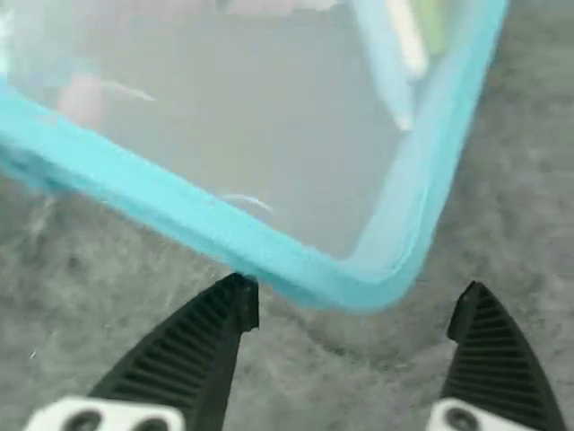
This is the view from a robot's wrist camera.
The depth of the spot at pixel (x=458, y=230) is 0.19 metres.
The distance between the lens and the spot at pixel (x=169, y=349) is 0.09 metres.
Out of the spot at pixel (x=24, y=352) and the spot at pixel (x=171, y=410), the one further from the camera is the spot at pixel (x=24, y=352).
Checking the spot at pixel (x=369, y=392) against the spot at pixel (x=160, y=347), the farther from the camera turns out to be the spot at pixel (x=369, y=392).
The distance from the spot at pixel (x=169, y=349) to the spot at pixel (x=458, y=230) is 0.15 metres.
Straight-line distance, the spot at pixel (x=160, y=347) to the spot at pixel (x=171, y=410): 0.02 metres.
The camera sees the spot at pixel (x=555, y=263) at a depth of 0.20 metres.
